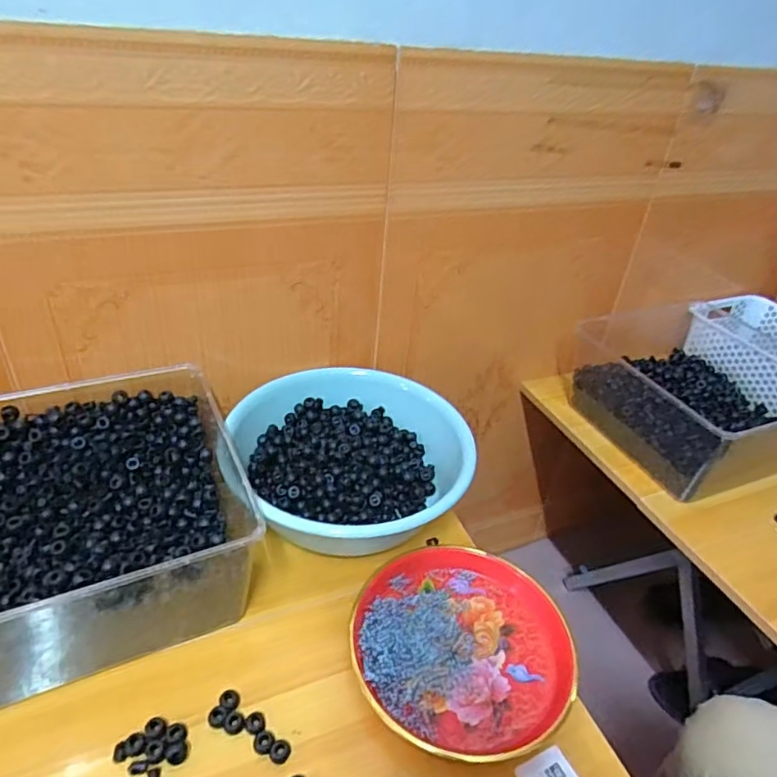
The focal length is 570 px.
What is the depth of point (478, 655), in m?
0.56
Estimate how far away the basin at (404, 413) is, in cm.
72.1
